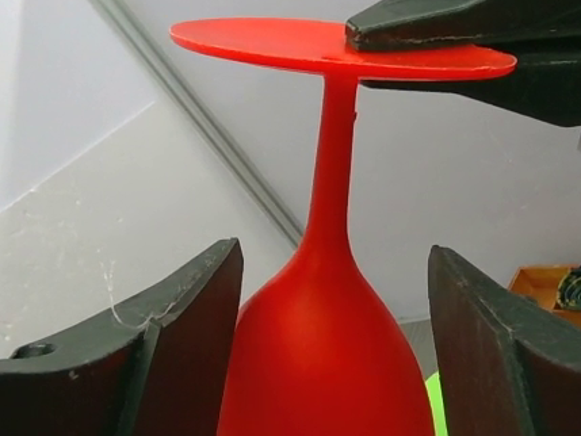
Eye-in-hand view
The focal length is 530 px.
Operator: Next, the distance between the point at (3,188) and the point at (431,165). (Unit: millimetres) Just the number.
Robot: 592
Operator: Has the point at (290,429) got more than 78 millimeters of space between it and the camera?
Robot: yes
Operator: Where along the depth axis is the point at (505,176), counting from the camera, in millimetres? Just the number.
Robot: 752
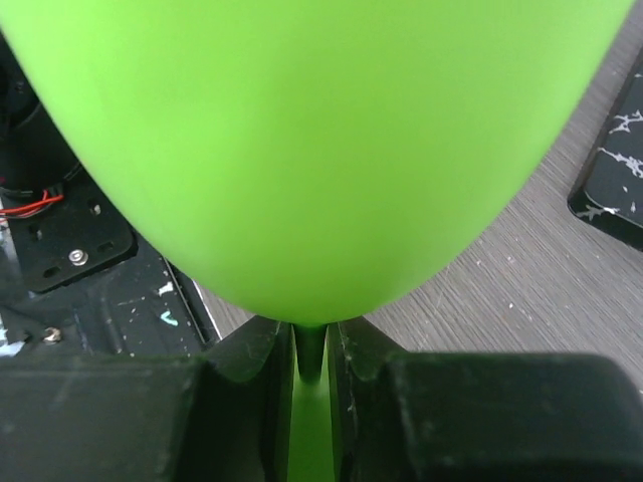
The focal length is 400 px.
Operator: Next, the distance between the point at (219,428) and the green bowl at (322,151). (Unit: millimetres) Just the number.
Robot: 36
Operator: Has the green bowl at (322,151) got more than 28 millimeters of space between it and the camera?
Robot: yes
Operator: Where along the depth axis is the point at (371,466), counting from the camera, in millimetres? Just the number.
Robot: 55
